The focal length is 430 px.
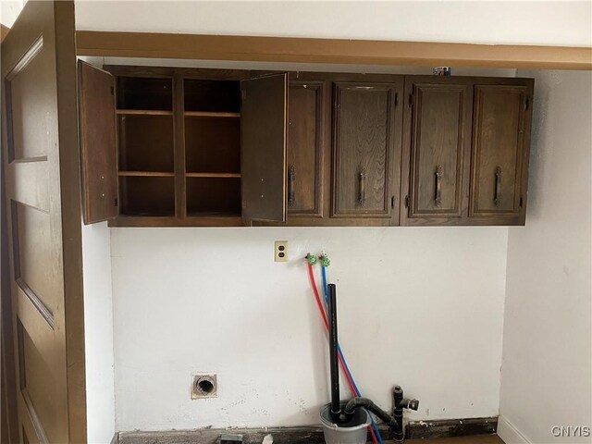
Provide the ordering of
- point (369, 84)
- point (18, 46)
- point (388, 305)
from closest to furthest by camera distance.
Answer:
point (18, 46), point (369, 84), point (388, 305)

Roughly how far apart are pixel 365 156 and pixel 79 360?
1.50 meters

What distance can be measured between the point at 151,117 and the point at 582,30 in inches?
71.2

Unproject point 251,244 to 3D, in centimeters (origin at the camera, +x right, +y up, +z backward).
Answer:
(-24, -12, -225)

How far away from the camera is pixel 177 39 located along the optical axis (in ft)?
4.51

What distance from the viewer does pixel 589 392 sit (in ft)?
5.87

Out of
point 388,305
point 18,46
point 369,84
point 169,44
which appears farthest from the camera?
point 388,305

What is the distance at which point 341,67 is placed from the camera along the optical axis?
2125 millimetres

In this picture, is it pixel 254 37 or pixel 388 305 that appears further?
pixel 388 305

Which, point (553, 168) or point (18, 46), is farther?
point (553, 168)

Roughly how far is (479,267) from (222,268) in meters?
1.41

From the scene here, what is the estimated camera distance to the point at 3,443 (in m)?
1.25

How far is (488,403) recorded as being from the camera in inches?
96.3

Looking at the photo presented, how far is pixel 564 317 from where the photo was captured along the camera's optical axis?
1933mm

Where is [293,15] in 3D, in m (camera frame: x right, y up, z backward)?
(-0.01, 0.67, -1.39)

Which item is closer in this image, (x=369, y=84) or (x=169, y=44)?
(x=169, y=44)

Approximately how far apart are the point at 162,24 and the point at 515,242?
1.99 metres

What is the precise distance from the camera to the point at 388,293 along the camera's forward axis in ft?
7.70

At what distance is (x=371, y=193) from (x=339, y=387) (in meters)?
1.10

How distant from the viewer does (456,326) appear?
2.40m

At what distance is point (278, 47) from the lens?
1396mm

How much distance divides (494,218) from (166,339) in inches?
70.2

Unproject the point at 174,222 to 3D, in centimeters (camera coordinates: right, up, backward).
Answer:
(-55, 0, -195)
